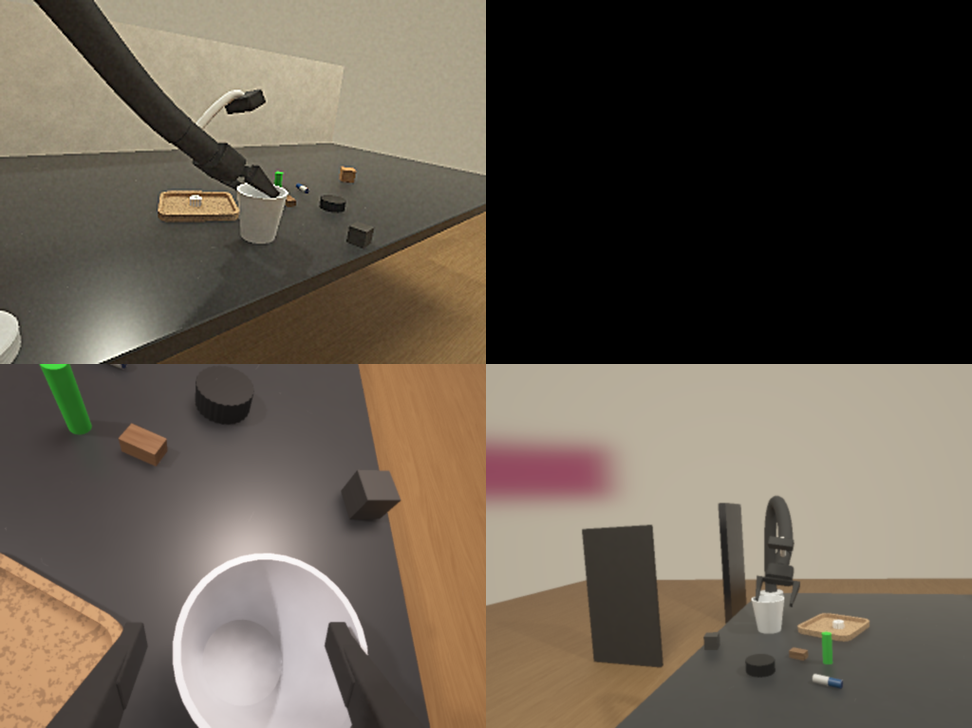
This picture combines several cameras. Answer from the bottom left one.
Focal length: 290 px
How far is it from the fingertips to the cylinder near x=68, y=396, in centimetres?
22.5 cm.
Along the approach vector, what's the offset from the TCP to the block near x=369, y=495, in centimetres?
13.5 cm.
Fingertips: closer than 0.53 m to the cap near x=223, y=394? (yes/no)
Yes.
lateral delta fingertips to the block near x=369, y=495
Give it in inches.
4.4 in right.
